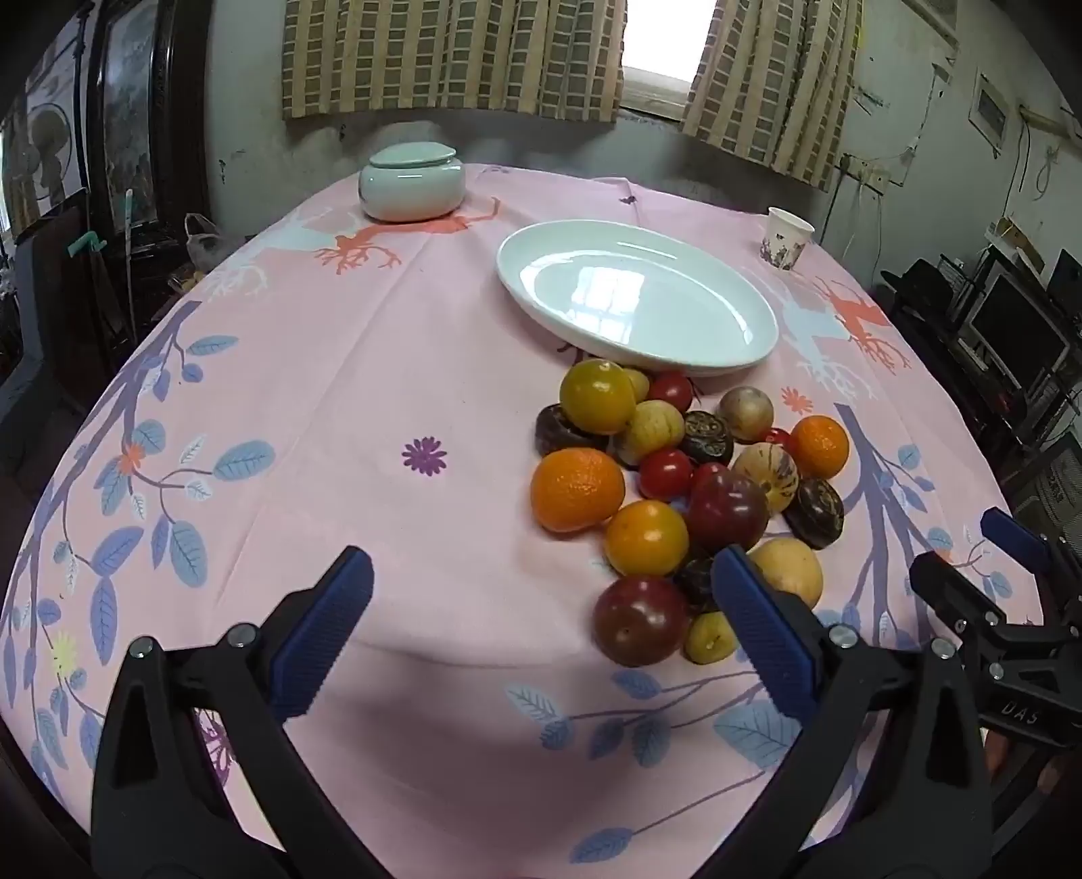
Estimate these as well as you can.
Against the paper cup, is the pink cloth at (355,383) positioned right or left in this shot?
Left.
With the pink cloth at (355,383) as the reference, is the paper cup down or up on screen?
Up.
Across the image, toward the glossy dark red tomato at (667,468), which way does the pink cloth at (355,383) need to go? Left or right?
Right.
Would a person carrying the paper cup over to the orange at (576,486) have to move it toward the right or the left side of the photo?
Left.
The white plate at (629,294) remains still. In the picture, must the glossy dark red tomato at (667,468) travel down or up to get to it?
Up.
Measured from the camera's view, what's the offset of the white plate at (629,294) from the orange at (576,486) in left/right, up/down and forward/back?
Right by 0.065 m, up by 0.149 m and forward by 0.179 m.
